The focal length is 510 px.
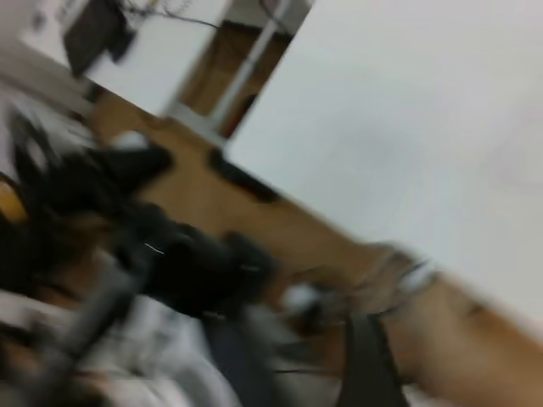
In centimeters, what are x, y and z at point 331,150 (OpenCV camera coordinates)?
(10.8, -9.6, 86.1)

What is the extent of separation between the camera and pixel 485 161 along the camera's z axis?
687mm

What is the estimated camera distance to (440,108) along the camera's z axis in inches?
29.77

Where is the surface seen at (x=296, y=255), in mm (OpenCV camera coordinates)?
(111, 178, 1920)

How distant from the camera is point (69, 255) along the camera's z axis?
253.6cm

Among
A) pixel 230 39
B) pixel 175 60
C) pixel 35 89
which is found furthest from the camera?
pixel 35 89

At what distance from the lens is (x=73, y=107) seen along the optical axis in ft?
10.353

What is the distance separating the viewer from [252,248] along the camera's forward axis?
671 mm

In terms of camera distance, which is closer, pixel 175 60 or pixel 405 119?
pixel 405 119

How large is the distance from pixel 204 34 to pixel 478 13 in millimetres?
833

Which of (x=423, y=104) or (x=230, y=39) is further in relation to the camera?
(x=230, y=39)

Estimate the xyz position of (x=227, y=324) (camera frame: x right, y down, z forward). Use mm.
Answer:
(-47, 142, 628)

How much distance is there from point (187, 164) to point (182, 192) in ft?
0.493

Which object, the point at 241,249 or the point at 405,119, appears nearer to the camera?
the point at 241,249

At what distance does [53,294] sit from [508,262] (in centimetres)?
223.8

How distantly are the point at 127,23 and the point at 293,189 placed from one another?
1171 millimetres

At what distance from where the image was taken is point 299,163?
89.6 centimetres

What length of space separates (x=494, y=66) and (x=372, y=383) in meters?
0.734

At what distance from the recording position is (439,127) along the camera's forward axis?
74.7 centimetres

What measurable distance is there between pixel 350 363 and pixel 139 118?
2974 mm

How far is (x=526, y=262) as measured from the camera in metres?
0.613

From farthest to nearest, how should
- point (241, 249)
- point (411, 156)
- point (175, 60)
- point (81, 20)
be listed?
point (81, 20) → point (175, 60) → point (411, 156) → point (241, 249)

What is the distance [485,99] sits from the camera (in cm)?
71.6
